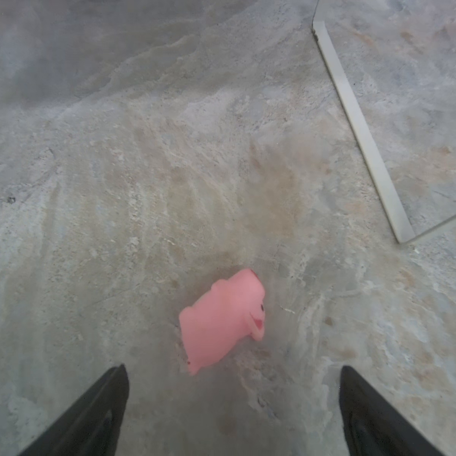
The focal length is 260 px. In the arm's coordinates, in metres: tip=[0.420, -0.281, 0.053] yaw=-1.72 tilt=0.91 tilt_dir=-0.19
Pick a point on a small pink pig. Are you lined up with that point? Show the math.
Small pink pig: pixel (225, 315)
Spot straight below the gripper: (229, 371)
Gap right in the picture ≈ -0.002 m
Gap up in the picture ≈ 0.022 m
Picture right, in the arm's axes = (cos(yaw), sin(yaw)) = (cos(-1.72), sin(-1.72)) = (-0.149, -0.989)
Picture up, in the arm's axes = (-sin(yaw), cos(yaw)) = (0.989, -0.149)
Move = gap right × picture right + gap up × picture up = -0.002 × (-0.149, -0.989) + 0.022 × (0.989, -0.149) = (0.022, -0.001) m
New position = tip + move = (0.420, -0.281) + (0.022, -0.001) = (0.442, -0.282) m
Length of the move = √(0.022² + (-0.001)²) = 0.022 m
Lined up (within 0.02 m)? 0.022 ≥ 0.02, so no
